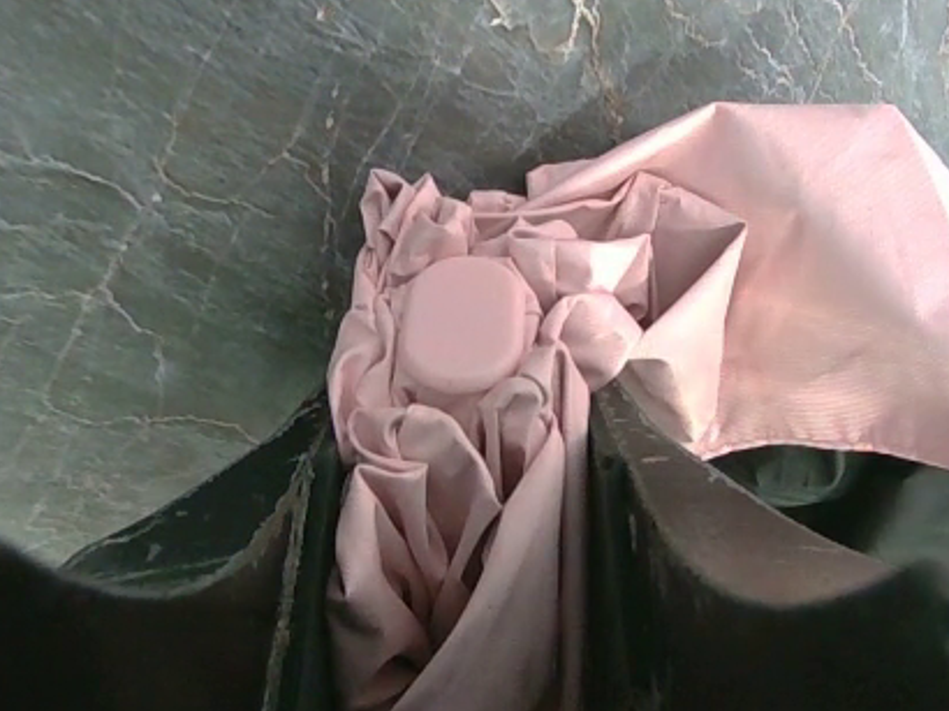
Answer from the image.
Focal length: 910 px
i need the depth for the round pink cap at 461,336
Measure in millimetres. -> 111
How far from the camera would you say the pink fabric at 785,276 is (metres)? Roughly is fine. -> 0.13
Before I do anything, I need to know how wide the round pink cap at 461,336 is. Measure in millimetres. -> 15
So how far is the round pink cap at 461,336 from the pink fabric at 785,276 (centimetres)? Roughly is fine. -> 5
